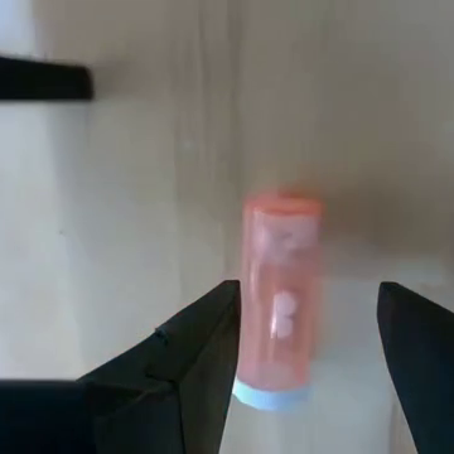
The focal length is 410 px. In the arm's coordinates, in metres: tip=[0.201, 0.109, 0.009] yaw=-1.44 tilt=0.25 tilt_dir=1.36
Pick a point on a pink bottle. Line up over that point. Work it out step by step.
Pink bottle: pixel (280, 299)
Where the gripper would land: (329, 269)
Error right in the picture ≈ -0.014 m
Error up in the picture ≈ -0.007 m
Picture right, in the arm's axes = (cos(yaw), sin(yaw)) = (cos(-1.44), sin(-1.44)) = (0.130, -0.991)
Picture up, in the arm's axes = (-sin(yaw), cos(yaw)) = (0.991, 0.130)
Move = error right × picture right + error up × picture up = -0.014 × (0.130, -0.991) + (-0.007) × (0.991, 0.130) = (-0.009, 0.013) m
Target = tip + move = (0.201, 0.109) + (-0.009, 0.013) = (0.192, 0.122) m
Distance to move = √((-0.009)² + 0.013²) = 0.016 m
Already lined up (within 0.02 m)? 0.016 < 0.02, so yes
